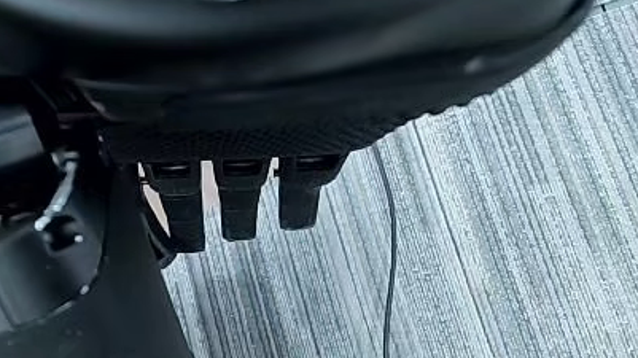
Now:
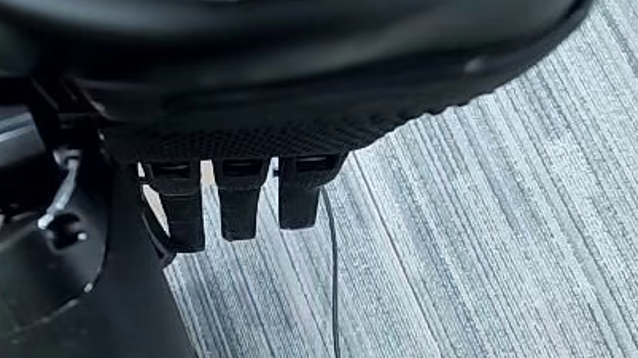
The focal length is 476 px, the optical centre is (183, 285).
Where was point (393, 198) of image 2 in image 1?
[463, 203]
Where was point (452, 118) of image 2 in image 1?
[534, 124]
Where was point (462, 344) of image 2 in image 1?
out of view
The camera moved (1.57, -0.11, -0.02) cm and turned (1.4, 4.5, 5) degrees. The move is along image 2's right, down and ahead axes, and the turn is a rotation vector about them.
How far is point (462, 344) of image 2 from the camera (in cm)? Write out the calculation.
Match in image 1: out of view, so can't triangulate
Estimated depth ≈ 55.9 cm
